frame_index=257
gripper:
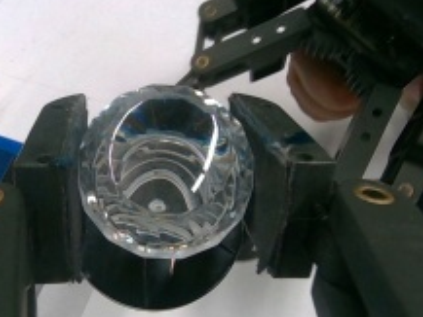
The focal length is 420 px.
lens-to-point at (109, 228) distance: 8.7 cm.
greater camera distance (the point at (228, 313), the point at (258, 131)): The point at (228, 313).
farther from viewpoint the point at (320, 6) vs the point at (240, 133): The point at (320, 6).
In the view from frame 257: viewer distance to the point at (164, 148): 9.9 cm.
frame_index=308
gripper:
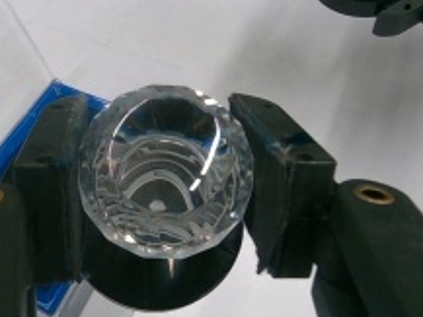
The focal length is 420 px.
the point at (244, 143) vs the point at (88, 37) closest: The point at (244, 143).
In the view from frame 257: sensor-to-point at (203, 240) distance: 9.0 cm.
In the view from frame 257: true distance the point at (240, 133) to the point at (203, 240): 2.6 cm.
